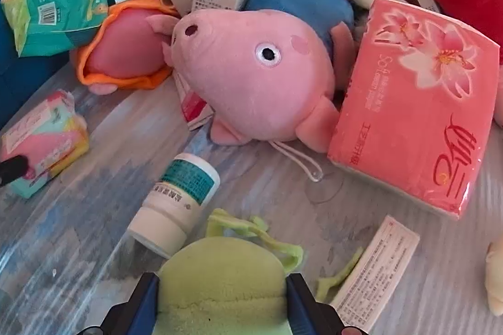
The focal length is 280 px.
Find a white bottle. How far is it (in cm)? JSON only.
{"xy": [168, 214], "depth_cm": 15.5}
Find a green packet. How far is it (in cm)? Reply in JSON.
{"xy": [56, 7], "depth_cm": 18.5}
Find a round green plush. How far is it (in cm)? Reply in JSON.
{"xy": [222, 327], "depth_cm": 9.8}
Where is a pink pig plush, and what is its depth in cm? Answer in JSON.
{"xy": [262, 67], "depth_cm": 14.3}
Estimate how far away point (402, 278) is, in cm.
13.9
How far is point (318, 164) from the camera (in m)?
0.183
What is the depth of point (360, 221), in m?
0.161
